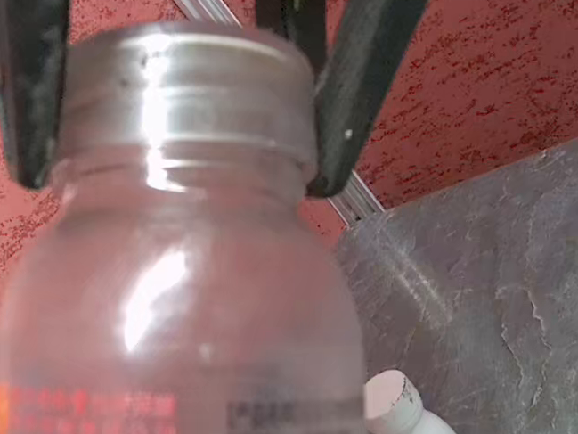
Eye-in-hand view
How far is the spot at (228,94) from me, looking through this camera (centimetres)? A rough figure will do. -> The camera is 7 centimetres from the spot at (228,94).
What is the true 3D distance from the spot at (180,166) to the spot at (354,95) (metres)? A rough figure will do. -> About 0.03 metres apart.
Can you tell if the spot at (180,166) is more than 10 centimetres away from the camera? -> No.
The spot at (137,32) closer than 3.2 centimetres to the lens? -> No.
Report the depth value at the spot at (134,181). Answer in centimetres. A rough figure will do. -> Looks like 7 centimetres.
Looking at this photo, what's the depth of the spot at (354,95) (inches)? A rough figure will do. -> Close to 4 inches.
